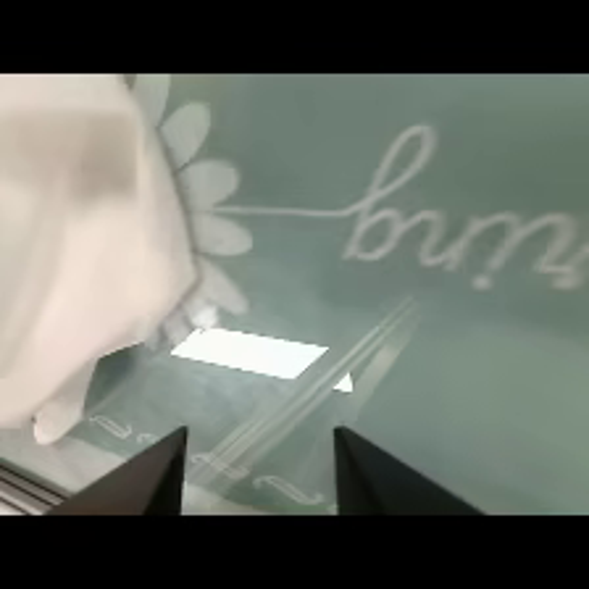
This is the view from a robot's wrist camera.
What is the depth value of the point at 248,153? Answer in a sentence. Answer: The depth of the point at 248,153 is 0.188 m.
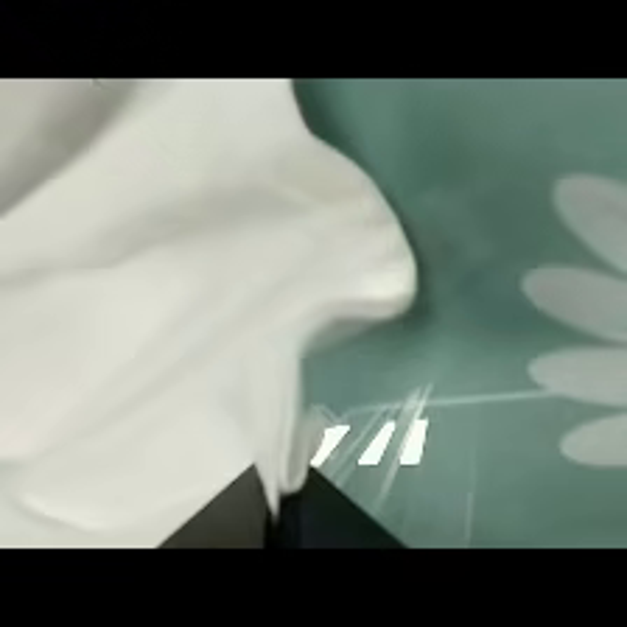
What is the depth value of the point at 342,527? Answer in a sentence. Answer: The depth of the point at 342,527 is 0.140 m.
